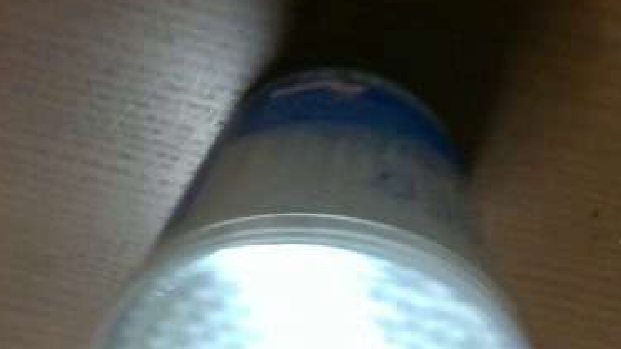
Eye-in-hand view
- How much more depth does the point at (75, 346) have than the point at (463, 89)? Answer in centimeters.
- 6.6 centimetres
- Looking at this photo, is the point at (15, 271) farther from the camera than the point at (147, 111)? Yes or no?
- yes
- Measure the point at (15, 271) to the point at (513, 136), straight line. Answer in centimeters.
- 17.3 centimetres
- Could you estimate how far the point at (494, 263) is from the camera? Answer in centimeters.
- 17.4 centimetres
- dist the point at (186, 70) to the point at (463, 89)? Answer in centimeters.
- 7.5 centimetres
